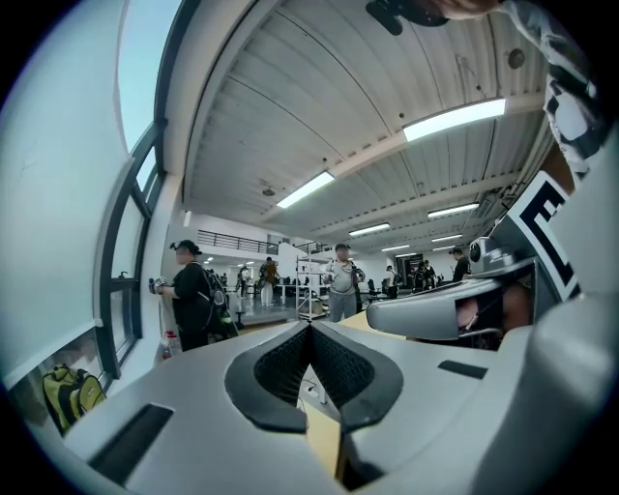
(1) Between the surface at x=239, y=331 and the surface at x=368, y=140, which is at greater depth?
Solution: The surface at x=239, y=331
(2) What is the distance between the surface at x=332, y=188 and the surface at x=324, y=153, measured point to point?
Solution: 0.87 m
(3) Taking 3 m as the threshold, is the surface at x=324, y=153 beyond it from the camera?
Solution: No
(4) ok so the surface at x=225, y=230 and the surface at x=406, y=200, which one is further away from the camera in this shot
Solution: The surface at x=225, y=230
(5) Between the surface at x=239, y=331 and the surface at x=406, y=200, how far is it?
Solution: 4.54 m
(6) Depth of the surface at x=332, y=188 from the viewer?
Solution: 2.63 m
